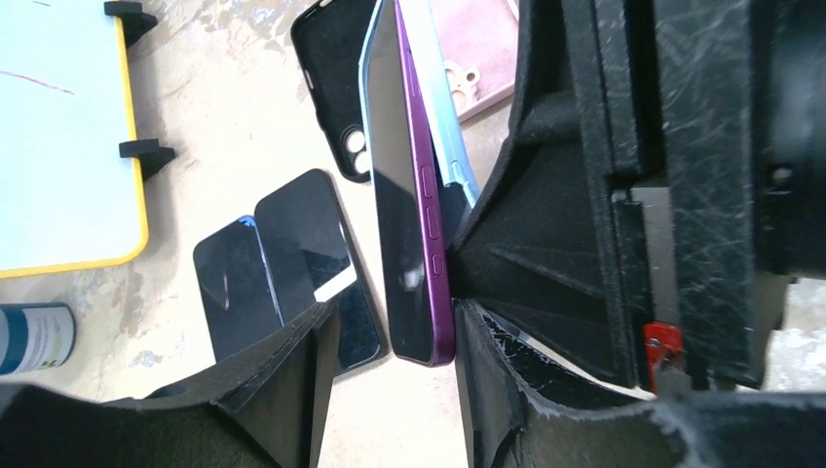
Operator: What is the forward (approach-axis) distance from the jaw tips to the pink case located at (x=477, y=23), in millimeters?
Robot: About 210 mm
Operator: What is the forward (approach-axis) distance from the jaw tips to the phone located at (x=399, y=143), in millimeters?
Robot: About 48 mm
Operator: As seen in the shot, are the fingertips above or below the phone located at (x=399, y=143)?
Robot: Below
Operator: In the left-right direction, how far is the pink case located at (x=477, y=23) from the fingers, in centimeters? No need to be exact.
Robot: Right by 5 cm
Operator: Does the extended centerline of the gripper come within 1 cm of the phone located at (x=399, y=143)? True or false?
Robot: False
